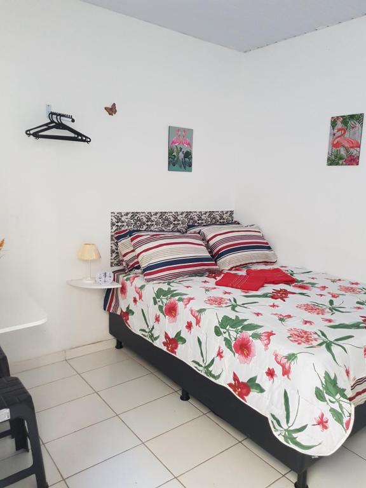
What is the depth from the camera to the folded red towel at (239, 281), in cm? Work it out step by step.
Edges: (219, 277), (263, 286)
Physical size parallel to the image plane ~ 30.3 cm
Size in pixels = sqrt((263 - 219)**2 + (286 - 277)**2) = 45 px
Focal length ~ 390 px
Depth = focal length * physical size / size in pixels = 390 * 30.3 / 45 = 262.6 cm
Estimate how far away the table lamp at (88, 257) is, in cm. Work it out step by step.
Edges: (81, 246), (91, 280)
Physical size parallel to the image plane ~ 26.3 cm
Size in pixels = sqrt((91 - 81)**2 + (280 - 246)**2) = 35 px
Depth = focal length * physical size / size in pixels = 390 * 26.3 / 35 = 293.1 cm
